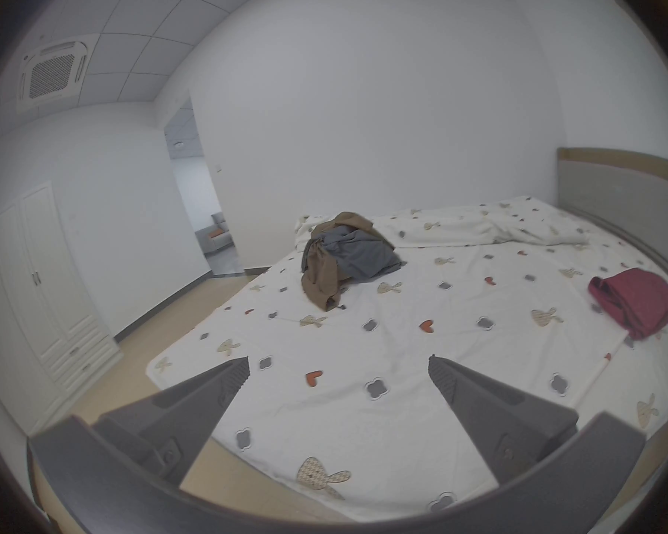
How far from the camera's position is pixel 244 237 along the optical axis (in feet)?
6.58

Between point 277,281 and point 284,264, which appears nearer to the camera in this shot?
point 277,281

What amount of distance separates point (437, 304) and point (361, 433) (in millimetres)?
367

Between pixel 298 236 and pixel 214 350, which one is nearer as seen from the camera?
pixel 214 350

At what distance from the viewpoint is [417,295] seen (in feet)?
1.77

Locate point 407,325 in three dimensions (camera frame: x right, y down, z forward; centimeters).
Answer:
(18.0, 14.4, 44.5)

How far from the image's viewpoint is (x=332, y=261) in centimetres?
65.3

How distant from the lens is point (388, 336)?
0.43m

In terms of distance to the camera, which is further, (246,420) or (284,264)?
(284,264)

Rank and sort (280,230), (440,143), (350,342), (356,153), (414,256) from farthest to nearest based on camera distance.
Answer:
(280,230), (356,153), (440,143), (414,256), (350,342)

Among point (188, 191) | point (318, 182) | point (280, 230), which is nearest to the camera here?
point (318, 182)

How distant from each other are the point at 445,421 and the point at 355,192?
1.38m

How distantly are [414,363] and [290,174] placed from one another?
5.134 ft

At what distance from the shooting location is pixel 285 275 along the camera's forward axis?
0.95 m

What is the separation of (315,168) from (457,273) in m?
1.25

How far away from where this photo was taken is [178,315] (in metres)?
1.76

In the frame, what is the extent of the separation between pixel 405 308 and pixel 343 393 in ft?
0.93

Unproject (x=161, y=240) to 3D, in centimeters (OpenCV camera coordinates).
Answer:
(-236.3, -35.7, 208.9)

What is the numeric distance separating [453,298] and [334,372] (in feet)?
1.21

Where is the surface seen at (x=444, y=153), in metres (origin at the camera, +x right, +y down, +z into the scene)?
(0.712, -0.737, 1.027)

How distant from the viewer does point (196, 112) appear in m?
1.50

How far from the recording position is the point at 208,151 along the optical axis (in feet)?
5.52

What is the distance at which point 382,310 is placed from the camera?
523 millimetres
